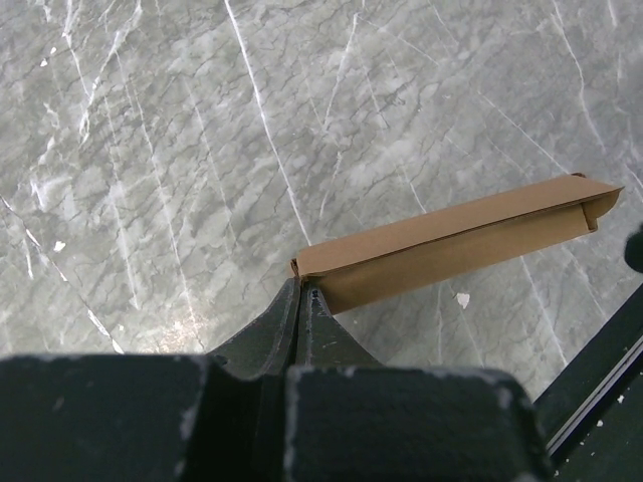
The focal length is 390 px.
> Is point (40, 333) at less than 90 mm from the camera? Return a boolean.
false
> Say the depth of point (539, 223). Report lengths in millimeters. Tell me briefly.
About 159 mm.
> What is the true 3D distance from point (539, 223) to point (106, 55) (millimeters)? Tell me briefly.
My estimate is 272 mm.
> how far away is point (153, 315) from the camera in this shot
Report lengths in millimeters. Tell me briefly.
Approximately 225 mm.
> Give me the range from the camera to point (450, 244). Report lengths in millimeters. Tell me briefly.
Depth: 153 mm.
